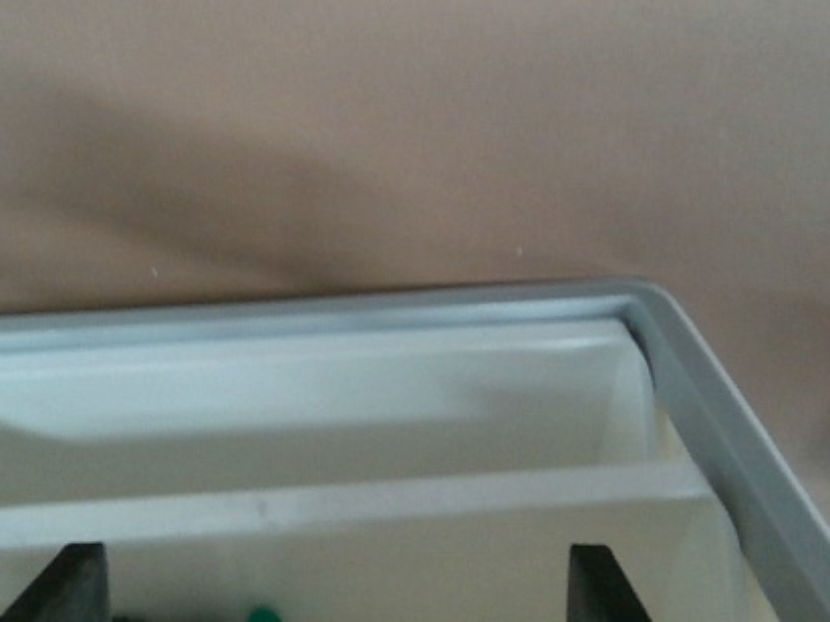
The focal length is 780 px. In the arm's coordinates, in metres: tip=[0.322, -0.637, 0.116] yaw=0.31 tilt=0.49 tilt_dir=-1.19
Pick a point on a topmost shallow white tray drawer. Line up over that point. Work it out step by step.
Topmost shallow white tray drawer: pixel (264, 407)
Going straight down, the gripper lands at: (340, 275)
Offset right in the image ≈ -0.029 m
Offset up in the image ≈ -0.040 m
Image right, in the arm's axes = (cos(yaw), sin(yaw)) = (cos(0.31), sin(0.31)) = (0.952, 0.305)
Image up, in the arm's axes = (-sin(yaw), cos(yaw)) = (-0.305, 0.952)
Move = offset right × image right + offset up × image up = -0.029 × (0.952, 0.305) + (-0.040) × (-0.305, 0.952) = (-0.015, -0.047) m
Goal = tip + move = (0.322, -0.637) + (-0.015, -0.047) = (0.307, -0.684) m
Distance to move = √((-0.015)² + (-0.047)²) = 0.049 m
Lined up to begin with (within 0.02 m)? 0.049 ≥ 0.02, so no
